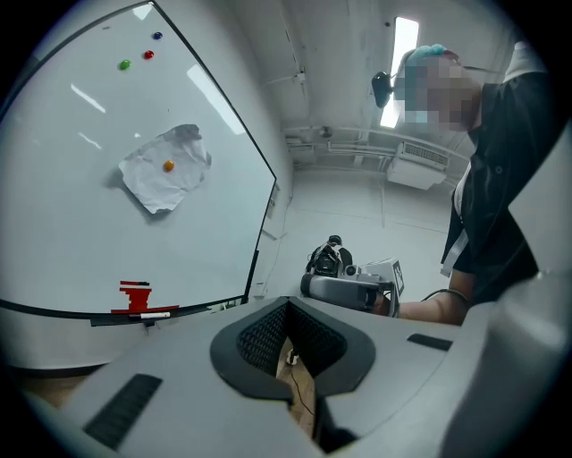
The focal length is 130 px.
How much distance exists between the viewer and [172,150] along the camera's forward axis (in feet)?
1.012

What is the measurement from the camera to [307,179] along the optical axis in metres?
2.625

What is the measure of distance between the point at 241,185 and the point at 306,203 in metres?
1.955

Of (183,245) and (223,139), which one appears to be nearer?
(183,245)

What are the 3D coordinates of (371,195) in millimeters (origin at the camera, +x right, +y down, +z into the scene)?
(1556, -642, 2185)

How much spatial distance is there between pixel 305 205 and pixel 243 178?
6.332 feet

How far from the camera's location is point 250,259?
2.815ft

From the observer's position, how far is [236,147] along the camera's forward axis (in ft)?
1.861

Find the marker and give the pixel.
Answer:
(153, 316)

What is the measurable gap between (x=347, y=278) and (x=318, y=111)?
2.190 meters

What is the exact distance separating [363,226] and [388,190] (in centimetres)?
91.6

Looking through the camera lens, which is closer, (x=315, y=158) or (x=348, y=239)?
(x=348, y=239)

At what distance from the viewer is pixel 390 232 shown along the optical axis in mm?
1949

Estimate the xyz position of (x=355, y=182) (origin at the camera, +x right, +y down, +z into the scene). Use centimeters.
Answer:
(131.6, -90.7, 232.6)

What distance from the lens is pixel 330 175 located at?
2.503 m

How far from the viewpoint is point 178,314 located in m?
0.380

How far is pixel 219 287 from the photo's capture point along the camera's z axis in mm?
609

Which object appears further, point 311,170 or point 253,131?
point 311,170
